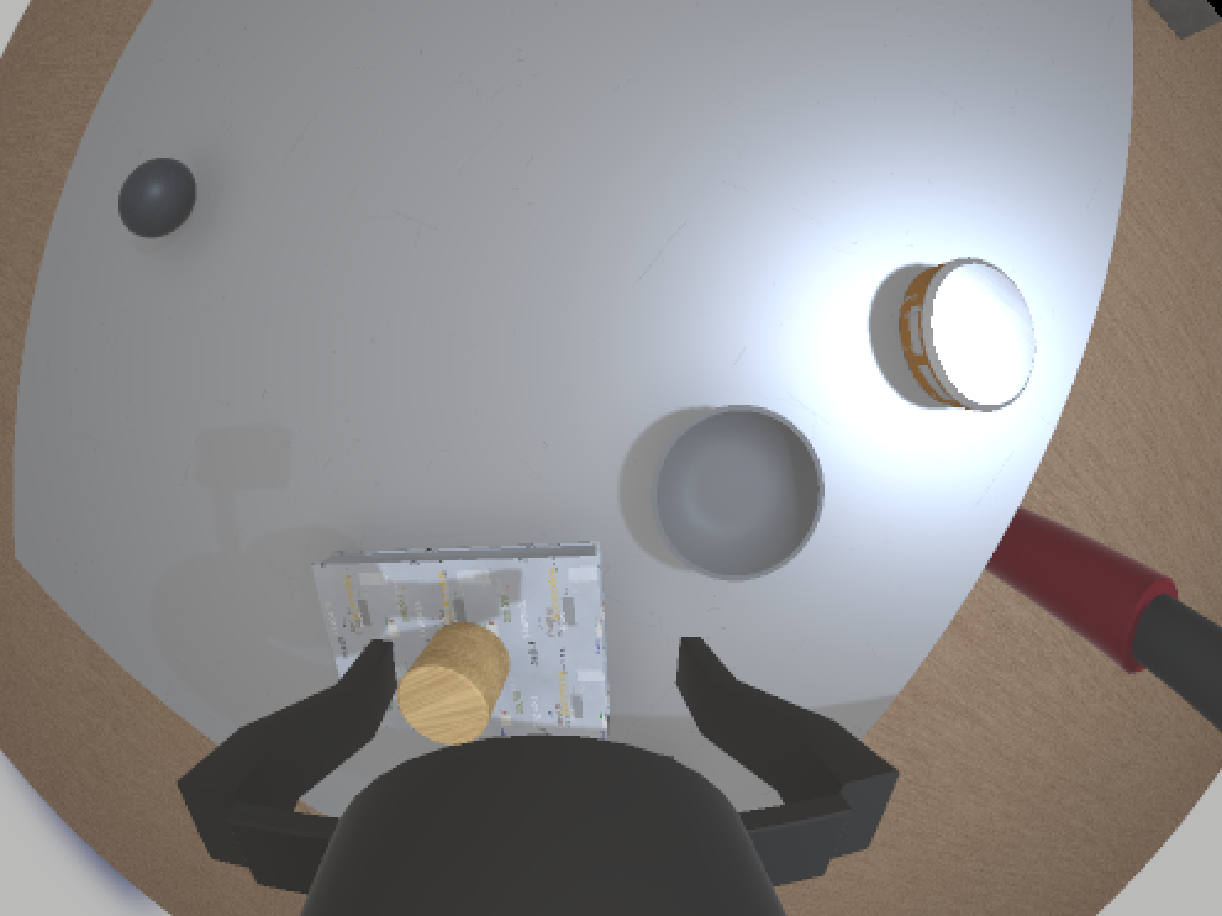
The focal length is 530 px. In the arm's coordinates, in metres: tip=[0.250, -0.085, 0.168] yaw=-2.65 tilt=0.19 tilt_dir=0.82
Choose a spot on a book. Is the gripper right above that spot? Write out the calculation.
Book: at (497, 598)
Going straight down, the gripper lands at: (580, 536)
Gap right in the image ≈ -0.043 m
Gap up in the image ≈ -0.031 m
Image right, in the arm's axes = (cos(yaw), sin(yaw)) = (cos(-2.65), sin(-2.65)) = (-0.882, -0.472)
Image up, in the arm's axes = (-sin(yaw), cos(yaw)) = (0.472, -0.882)
Move = gap right × image right + gap up × image up = -0.043 × (-0.882, -0.472) + (-0.031) × (0.472, -0.882) = (0.023, 0.048) m
Goal = tip + move = (0.250, -0.085) + (0.023, 0.048) = (0.273, -0.037) m
Length of the move = √(0.023² + 0.048²) = 0.053 m
Lined up (within 0.02 m)? 0.053 ≥ 0.02, so no
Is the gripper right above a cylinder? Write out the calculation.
Cylinder: at (455, 682)
Going straight down, the gripper lands at: (580, 536)
Gap right in the image ≈ -0.053 m
Gap up in the image ≈ -0.054 m
Image right, in the arm's axes = (cos(yaw), sin(yaw)) = (cos(-2.65), sin(-2.65)) = (-0.882, -0.472)
Image up, in the arm's axes = (-sin(yaw), cos(yaw)) = (0.472, -0.882)
Move = gap right × image right + gap up × image up = -0.053 × (-0.882, -0.472) + (-0.054) × (0.472, -0.882) = (0.021, 0.073) m
Goal = tip + move = (0.250, -0.085) + (0.021, 0.073) = (0.271, -0.012) m
Length of the move = √(0.021² + 0.073²) = 0.076 m
Lined up (within 0.02 m)? 0.076 ≥ 0.02, so no
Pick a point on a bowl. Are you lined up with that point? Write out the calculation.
Bowl: at (736, 492)
Going straight down, the gripper lands at: (580, 536)
Gap right in the image ≈ 0.085 m
Gap up in the image ≈ 0.030 m
Image right, in the arm's axes = (cos(yaw), sin(yaw)) = (cos(-2.65), sin(-2.65)) = (-0.882, -0.472)
Image up, in the arm's axes = (-sin(yaw), cos(yaw)) = (0.472, -0.882)
Move = gap right × image right + gap up × image up = 0.085 × (-0.882, -0.472) + 0.030 × (0.472, -0.882) = (-0.061, -0.067) m
Goal = tip + move = (0.250, -0.085) + (-0.061, -0.067) = (0.189, -0.152) m
Length of the move = √((-0.061)² + (-0.067)²) = 0.091 m
Lined up (within 0.02 m)? 0.091 ≥ 0.02, so no
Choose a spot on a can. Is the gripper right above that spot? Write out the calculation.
Can: at (966, 334)
Going straight down, the gripper lands at: (580, 536)
Gap right in the image ≈ 0.205 m
Gap up in the image ≈ 0.129 m
Image right, in the arm's axes = (cos(yaw), sin(yaw)) = (cos(-2.65), sin(-2.65)) = (-0.882, -0.472)
Image up, in the arm's axes = (-sin(yaw), cos(yaw)) = (0.472, -0.882)
Move = gap right × image right + gap up × image up = 0.205 × (-0.882, -0.472) + 0.129 × (0.472, -0.882) = (-0.120, -0.211) m
Goal = tip + move = (0.250, -0.085) + (-0.120, -0.211) = (0.130, -0.296) m
Length of the move = √((-0.120)² + (-0.211)²) = 0.243 m
Lined up (within 0.02 m)? 0.243 ≥ 0.02, so no
